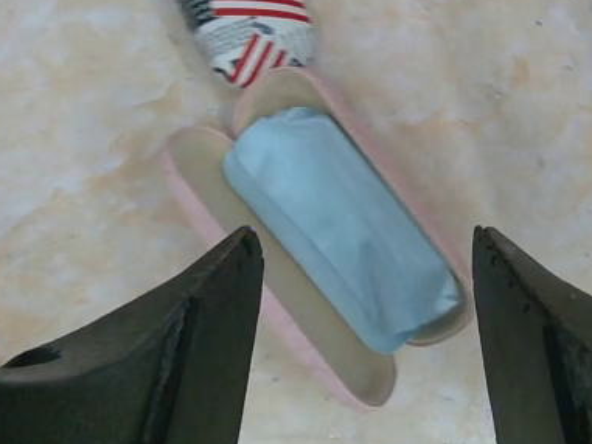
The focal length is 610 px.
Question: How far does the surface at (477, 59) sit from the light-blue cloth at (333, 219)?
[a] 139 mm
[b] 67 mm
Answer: [a] 139 mm

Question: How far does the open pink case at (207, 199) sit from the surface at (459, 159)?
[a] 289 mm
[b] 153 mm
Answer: [b] 153 mm

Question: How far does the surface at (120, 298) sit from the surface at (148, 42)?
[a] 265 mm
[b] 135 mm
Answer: [b] 135 mm

